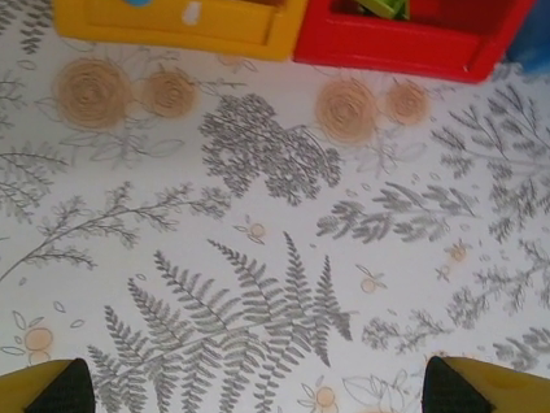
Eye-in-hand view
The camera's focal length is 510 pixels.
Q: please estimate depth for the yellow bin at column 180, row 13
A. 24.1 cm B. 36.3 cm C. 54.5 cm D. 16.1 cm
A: A. 24.1 cm
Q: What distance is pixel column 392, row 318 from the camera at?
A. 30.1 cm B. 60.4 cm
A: A. 30.1 cm
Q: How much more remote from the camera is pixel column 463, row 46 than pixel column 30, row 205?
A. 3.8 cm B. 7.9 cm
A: A. 3.8 cm
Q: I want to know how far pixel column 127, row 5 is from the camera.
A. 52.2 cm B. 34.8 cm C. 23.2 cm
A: C. 23.2 cm
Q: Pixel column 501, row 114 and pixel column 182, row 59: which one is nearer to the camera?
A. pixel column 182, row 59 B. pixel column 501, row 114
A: A. pixel column 182, row 59
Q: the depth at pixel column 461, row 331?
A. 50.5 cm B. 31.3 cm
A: B. 31.3 cm
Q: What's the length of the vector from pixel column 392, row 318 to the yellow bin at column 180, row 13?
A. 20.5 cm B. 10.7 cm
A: A. 20.5 cm
